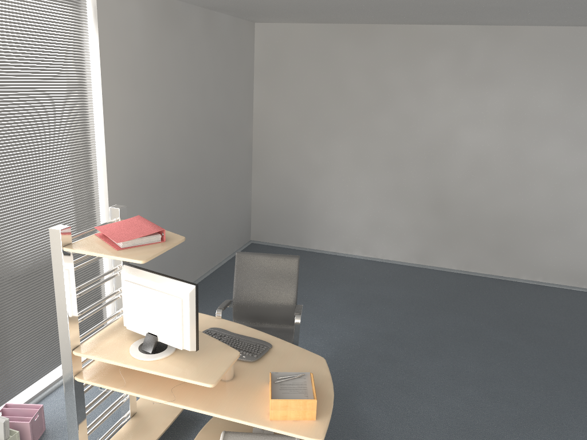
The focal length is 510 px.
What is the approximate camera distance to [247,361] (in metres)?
2.96

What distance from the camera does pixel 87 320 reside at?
4.23m

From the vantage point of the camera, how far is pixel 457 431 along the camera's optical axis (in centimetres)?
356

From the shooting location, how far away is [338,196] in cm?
681

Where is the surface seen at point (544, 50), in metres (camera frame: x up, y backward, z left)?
(1.88, -5.65, -2.79)

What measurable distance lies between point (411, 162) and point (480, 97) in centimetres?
110

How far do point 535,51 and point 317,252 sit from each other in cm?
360

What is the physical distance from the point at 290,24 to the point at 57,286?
4.89 m

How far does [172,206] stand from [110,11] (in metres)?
1.95

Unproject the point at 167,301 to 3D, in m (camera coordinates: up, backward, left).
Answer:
(-0.42, -2.63, 0.65)

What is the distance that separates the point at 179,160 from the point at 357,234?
2.76 m

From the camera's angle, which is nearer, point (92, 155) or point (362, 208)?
point (92, 155)

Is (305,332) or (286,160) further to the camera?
(286,160)

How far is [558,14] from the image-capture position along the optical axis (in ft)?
15.3

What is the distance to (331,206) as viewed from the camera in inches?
271

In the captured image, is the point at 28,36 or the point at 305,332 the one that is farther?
the point at 305,332

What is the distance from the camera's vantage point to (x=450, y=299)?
571 cm

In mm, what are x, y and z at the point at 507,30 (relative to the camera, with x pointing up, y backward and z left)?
(2131, -5719, -2402)

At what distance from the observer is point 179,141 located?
515cm

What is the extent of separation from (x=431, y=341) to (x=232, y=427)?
238 cm

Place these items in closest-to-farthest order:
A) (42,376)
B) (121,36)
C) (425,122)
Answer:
(42,376)
(121,36)
(425,122)

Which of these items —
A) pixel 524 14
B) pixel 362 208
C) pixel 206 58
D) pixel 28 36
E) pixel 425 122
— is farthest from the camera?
pixel 362 208

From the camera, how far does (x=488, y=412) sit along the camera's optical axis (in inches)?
149
